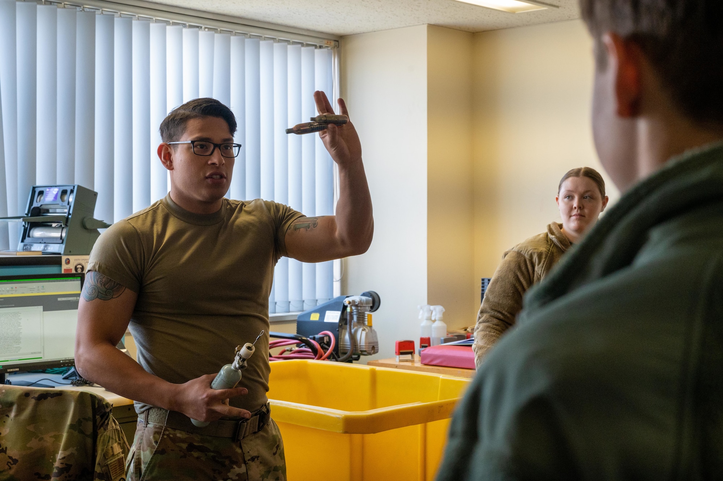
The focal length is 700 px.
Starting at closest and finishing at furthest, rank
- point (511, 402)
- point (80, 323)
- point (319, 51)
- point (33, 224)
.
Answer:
point (511, 402)
point (80, 323)
point (33, 224)
point (319, 51)

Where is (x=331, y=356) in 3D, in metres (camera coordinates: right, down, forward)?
(-0.14, 0.56, 3.40)

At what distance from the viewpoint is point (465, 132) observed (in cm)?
433

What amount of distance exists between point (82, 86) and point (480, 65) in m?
2.30

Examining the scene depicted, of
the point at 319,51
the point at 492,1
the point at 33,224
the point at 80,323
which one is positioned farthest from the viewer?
the point at 319,51

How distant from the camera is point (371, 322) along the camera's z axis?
3480 mm

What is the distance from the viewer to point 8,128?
3311 mm

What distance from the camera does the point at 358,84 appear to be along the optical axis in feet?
14.3

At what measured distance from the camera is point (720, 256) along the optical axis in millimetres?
373

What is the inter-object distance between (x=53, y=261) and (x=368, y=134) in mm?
2182

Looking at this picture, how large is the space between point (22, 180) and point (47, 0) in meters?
0.88

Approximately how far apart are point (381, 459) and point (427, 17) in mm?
2843

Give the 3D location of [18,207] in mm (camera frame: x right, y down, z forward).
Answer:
(-1617, -157, 3316)

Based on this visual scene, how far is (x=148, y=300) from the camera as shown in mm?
1592

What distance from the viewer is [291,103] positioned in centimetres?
423

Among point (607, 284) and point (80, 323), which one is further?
point (80, 323)

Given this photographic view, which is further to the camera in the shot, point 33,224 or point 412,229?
point 412,229

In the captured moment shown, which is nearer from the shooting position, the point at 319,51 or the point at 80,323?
the point at 80,323

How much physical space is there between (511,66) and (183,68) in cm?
191

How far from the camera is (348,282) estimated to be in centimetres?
449

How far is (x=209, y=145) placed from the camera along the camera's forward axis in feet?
5.65

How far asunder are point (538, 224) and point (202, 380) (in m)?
3.01

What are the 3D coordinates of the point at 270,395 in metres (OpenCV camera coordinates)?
(-0.32, 0.54, 2.47)
